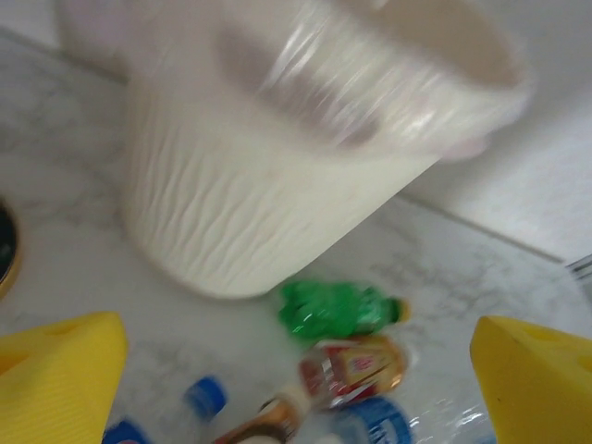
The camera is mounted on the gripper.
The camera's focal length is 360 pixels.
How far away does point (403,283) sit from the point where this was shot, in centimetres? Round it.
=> 52
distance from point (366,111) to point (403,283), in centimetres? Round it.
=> 40
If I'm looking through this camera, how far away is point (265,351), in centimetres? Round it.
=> 37
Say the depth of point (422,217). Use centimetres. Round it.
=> 63
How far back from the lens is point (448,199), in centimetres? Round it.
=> 65
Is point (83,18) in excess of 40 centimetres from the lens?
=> no
